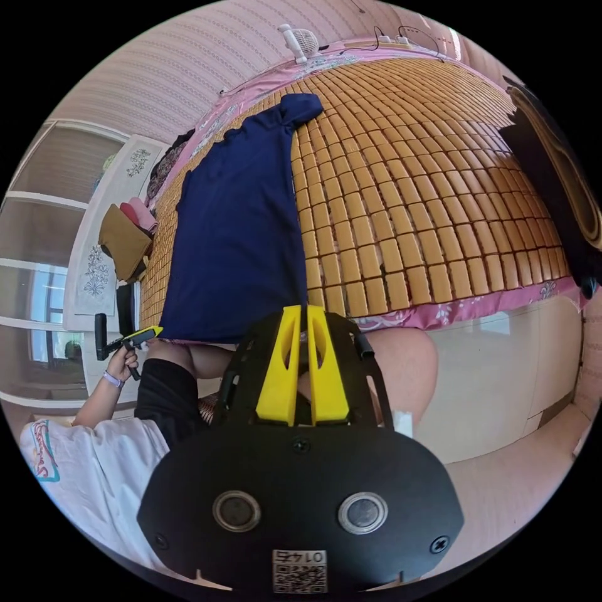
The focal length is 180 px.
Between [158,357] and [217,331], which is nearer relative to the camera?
[217,331]

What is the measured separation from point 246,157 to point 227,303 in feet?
1.101

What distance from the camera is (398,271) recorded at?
16.5cm

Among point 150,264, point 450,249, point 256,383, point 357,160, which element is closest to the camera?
point 256,383

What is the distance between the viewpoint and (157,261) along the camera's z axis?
50.5 cm

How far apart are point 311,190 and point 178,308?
0.387 m

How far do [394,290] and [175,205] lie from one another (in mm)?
751

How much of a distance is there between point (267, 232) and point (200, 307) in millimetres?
198

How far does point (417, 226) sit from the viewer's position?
0.153 metres

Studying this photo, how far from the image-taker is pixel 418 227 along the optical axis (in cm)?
15.3

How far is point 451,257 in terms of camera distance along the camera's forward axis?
0.136 meters

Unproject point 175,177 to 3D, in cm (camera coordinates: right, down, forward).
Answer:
(-64.2, -66.1, 60.5)

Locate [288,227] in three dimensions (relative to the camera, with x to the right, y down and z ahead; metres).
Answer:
(-0.019, -0.112, 0.230)

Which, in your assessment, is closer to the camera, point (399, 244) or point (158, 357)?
point (399, 244)

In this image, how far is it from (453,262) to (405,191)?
0.099 meters

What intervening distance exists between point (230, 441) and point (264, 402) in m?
0.020

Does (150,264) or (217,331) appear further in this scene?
(150,264)

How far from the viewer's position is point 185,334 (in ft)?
1.120

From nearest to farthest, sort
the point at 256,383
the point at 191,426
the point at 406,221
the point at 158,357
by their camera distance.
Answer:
the point at 256,383, the point at 406,221, the point at 191,426, the point at 158,357

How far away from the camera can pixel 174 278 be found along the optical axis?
397mm

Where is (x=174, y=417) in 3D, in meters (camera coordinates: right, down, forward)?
(-0.277, 0.239, 0.277)

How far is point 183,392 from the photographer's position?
353 mm

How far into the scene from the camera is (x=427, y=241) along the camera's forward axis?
0.487ft
